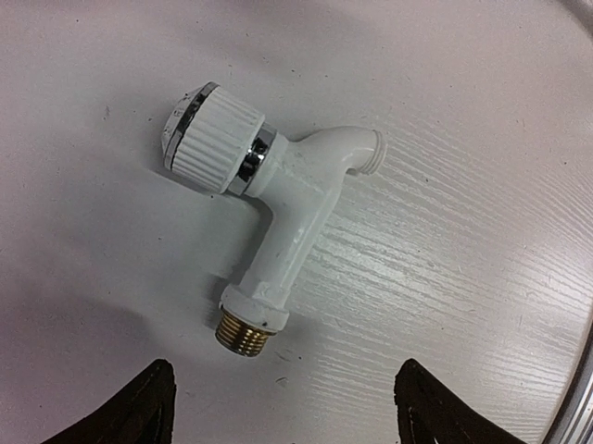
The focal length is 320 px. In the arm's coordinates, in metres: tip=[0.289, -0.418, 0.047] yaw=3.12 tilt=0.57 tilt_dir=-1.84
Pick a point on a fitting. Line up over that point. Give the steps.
Fitting: at (220, 145)
Going straight down, the gripper lands at: (275, 340)
Gap right in the picture ≈ -0.022 m
Gap up in the picture ≈ 0.077 m
Picture right, in the arm's axes = (cos(yaw), sin(yaw)) = (cos(3.12), sin(3.12)) = (-1.000, 0.022)
Picture up, in the arm's axes = (-sin(yaw), cos(yaw)) = (-0.022, -1.000)
Move = gap right × picture right + gap up × picture up = -0.022 × (-1.000, 0.022) + 0.077 × (-0.022, -1.000) = (0.020, -0.077) m
New position = tip + move = (0.289, -0.418) + (0.020, -0.077) = (0.309, -0.495) m
Distance to move = √(0.020² + (-0.077)²) = 0.080 m
Lined up to begin with (within 0.02 m)? 0.080 ≥ 0.02, so no
